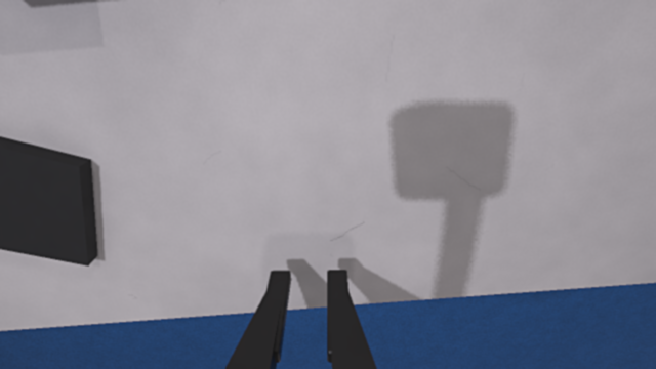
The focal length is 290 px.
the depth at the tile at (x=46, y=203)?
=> ~12.1 cm
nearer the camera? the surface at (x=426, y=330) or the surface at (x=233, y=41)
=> The surface at (x=233, y=41)
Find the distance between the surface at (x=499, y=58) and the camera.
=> ~10.5 cm
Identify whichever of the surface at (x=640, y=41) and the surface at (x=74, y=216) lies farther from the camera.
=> The surface at (x=74, y=216)
